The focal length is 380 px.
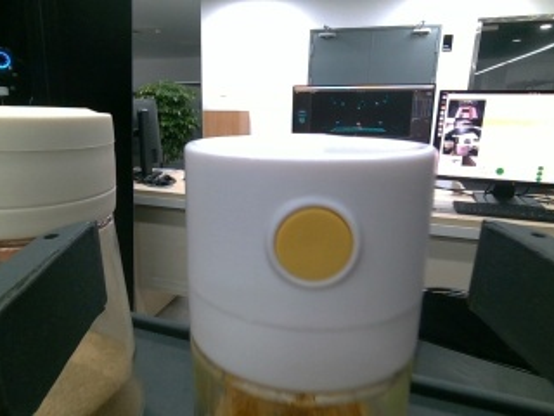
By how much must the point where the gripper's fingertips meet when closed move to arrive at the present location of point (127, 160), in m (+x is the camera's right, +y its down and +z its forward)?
(-0.607, -0.199, 1.374)

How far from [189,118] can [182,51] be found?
0.69 m

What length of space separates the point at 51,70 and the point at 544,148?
1.84 meters

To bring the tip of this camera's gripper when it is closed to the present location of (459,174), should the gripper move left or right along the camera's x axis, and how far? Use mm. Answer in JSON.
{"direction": "right", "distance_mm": 752}

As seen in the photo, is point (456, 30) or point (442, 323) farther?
point (456, 30)

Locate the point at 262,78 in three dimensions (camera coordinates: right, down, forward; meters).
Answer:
(-0.137, -1.171, 3.416)

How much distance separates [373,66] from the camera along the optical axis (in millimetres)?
3074

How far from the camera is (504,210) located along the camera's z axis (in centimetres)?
143.9

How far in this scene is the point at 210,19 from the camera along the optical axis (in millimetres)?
3460

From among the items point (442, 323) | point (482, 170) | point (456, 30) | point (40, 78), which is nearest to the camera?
point (442, 323)

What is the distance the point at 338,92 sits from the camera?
1722 millimetres

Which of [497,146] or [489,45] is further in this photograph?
[489,45]

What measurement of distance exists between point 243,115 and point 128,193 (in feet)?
7.26

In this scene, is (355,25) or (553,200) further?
(355,25)

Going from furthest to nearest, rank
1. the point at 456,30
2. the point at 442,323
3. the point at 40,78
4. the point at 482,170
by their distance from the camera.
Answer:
the point at 456,30, the point at 482,170, the point at 40,78, the point at 442,323

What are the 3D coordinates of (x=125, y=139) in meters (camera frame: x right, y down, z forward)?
(-0.603, -0.272, 1.462)

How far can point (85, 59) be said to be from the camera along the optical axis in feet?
4.41

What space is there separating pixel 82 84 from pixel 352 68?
2.32 m

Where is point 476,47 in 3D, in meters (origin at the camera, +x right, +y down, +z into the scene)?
(1.519, -1.221, 2.955)

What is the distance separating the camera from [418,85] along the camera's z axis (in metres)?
1.65

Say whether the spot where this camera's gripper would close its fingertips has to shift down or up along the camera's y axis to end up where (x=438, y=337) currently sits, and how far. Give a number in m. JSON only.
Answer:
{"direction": "down", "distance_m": 0.291}

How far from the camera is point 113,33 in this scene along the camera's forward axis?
1.38 m

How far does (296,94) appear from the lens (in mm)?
1773

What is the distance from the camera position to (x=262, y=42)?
334.6cm

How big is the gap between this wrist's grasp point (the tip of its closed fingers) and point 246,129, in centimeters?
352.1

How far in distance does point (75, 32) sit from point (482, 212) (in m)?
1.62

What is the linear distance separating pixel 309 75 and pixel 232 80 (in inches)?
29.50
